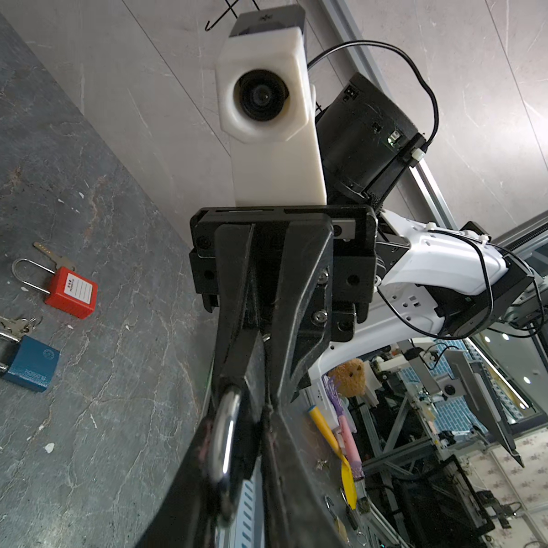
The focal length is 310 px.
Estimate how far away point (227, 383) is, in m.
0.09
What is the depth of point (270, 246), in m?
0.15
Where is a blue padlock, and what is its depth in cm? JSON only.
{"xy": [30, 370], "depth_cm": 26.3}
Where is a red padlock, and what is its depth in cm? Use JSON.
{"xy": [70, 292], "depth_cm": 32.9}
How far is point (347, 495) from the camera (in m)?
0.66
